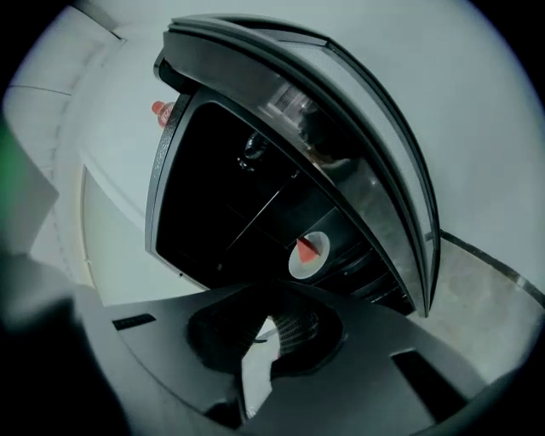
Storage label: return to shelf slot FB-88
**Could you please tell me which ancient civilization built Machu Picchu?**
The Inca civilization

**I want the one farther from the camera, the spot at pixel (310, 166) or the spot at pixel (351, 189).**
the spot at pixel (310, 166)

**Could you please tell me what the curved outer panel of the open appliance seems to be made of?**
It seems to be made of shiny, dark plastic or glass.

**If I'm looking through this camera, how far away is the plate located at (310, 266)? A rough figure will do.**
33 centimeters

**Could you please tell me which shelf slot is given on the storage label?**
The shelf slot on the label is FB-88.

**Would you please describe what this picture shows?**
A fisheye wrist-camera view shows a gripper in front of an open, dark box-like appliance with a round white plate holding a reddish-orange wedge-shaped item inside.

**Would you say the spot at pixel (295, 274) is behind the spot at pixel (333, 206), depth-wise, from the camera's view? Answer yes or no.**
no

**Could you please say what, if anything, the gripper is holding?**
Nothing that can be clearly seen

